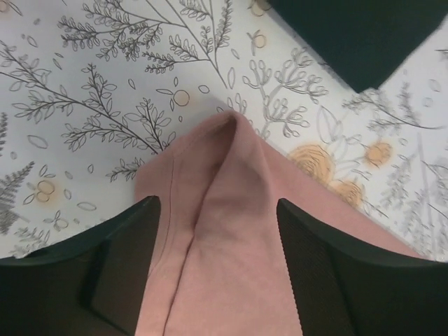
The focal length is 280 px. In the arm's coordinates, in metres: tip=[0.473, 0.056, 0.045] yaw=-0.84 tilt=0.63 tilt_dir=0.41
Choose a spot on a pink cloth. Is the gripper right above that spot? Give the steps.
Pink cloth: pixel (218, 280)
Where the gripper would land: (206, 185)
Offset right in the image ≈ 0.011 m
Offset up in the image ≈ -0.079 m
Image right, in the arm's axes = (cos(yaw), sin(yaw)) = (cos(-0.84), sin(-0.84)) = (0.667, -0.745)
Image up, in the arm's axes = (-sin(yaw), cos(yaw)) = (0.745, 0.667)
Move = offset right × image right + offset up × image up = 0.011 × (0.667, -0.745) + (-0.079) × (0.745, 0.667) = (-0.052, -0.061) m
Target = tip + move = (0.473, 0.056) + (-0.052, -0.061) = (0.421, -0.005) m
Distance to move = √((-0.052)² + (-0.061)²) = 0.080 m
Lined up (within 0.02 m)? 0.080 ≥ 0.02, so no
